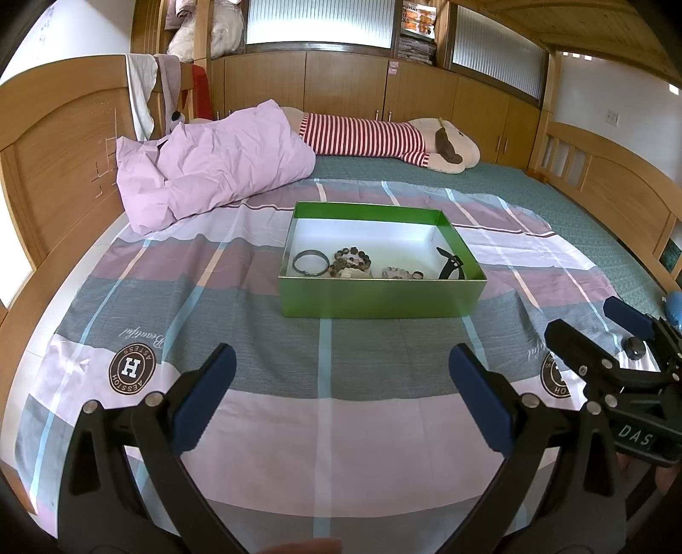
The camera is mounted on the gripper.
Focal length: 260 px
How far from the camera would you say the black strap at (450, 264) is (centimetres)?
34 centimetres

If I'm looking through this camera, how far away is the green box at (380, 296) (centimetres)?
32 centimetres

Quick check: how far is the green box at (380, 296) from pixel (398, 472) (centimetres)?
21 centimetres

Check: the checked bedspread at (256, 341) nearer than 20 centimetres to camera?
no

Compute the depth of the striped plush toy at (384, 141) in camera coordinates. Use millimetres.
949 millimetres

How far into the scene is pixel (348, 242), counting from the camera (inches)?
19 inches

